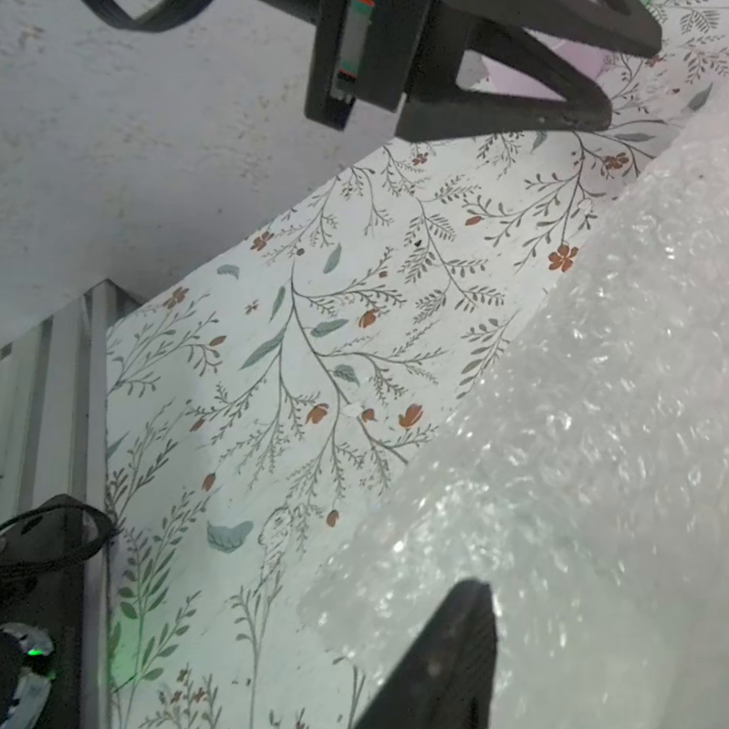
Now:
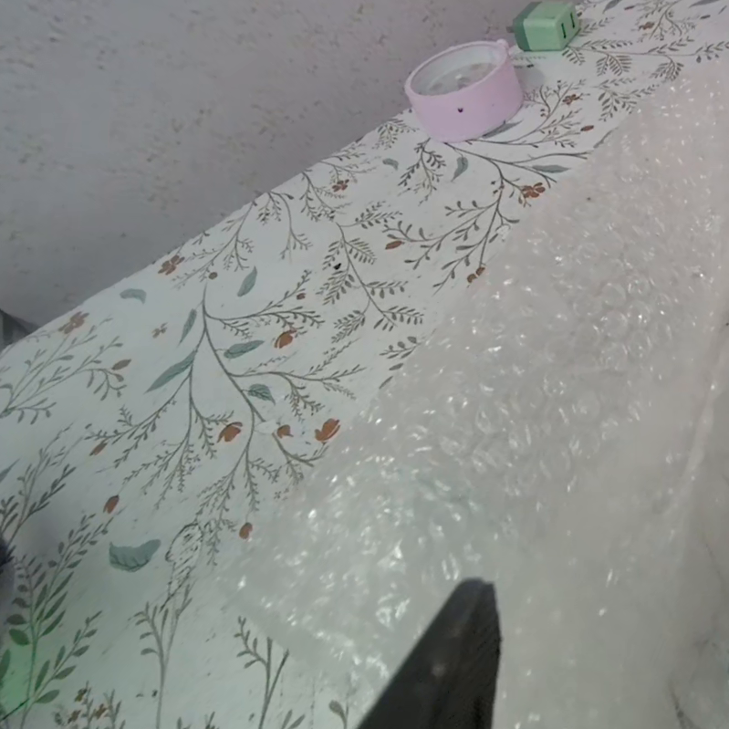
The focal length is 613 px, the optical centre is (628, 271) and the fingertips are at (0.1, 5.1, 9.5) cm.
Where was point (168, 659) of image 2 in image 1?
[260, 647]
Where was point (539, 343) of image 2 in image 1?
[650, 352]
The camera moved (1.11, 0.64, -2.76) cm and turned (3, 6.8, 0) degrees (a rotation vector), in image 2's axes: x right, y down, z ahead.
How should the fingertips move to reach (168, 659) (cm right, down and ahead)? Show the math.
Same point in image 1: (260, 647)
Lens distortion: small
Corrected for the turn = (260, 647) rotated by (-3, -6.8, 0) degrees = (136, 728)
Disparity in y = 728 − 659 = 69 px
Pixels from centre = 728 − 271 = 457 px
Depth = (focal length × move down − pixels from centre × move ahead) ÷ disparity = (613 × 0.64 − 457 × (-2.76)) ÷ 69 = (392.32 − (-1261.32)) ÷ 69 = 1653.64 ÷ 69 = 24.0 cm
Right of the camera ≈ -18.1 cm
Down from the camera ≈ 14.3 cm
From the fingertips = (right, down, depth) − fingertips = (-18.1, 14.3, 24.0) − (0.1, 5.1, 9.5) = (-18.2, 9.2, 14.5) cm
Between the fingers? no
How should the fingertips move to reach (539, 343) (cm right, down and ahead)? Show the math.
Same point in image 1: (650, 352)
Lens distortion: small
Corrected for the turn = (650, 352) rotated by (-3, -6.8, 0) degrees = (577, 385)
Disparity in y = 385 − 343 = 42 px
Pixels from centre = 385 − 271 = 114 px
Depth = (focal length × move down − pixels from centre × move ahead) ÷ disparity = (613 × 0.64 − 114 × (-2.76)) ÷ 42 = (392.32 − (-314.64)) ÷ 42 = 706.96 ÷ 42 = 16.8 cm
Right of the camera = (x − centre x) × depth ÷ focal length = (539 − 628) × 16.8 ÷ 613 = -2.4 cm
Down from the camera = (y − centre y) × depth ÷ focal length = (343 − 271) × 16.8 ÷ 613 = 2.0 cm
From the fingertips = (right, down, depth) − fingertips = (-2.4, 2.0, 16.8) − (0.1, 5.1, 9.5) = (-2.5, -3.1, 7.3) cm
Between the fingers? no
